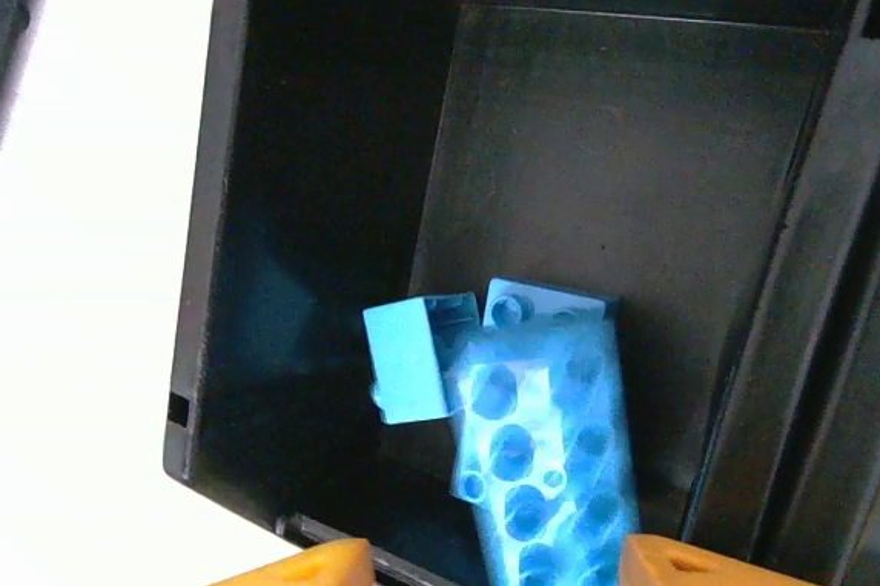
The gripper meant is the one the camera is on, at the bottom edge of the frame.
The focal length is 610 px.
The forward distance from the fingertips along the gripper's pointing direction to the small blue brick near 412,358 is 72 mm.
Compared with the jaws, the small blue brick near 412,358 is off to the left.
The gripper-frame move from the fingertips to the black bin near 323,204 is 42 mm left, 37 mm up and 82 mm forward.
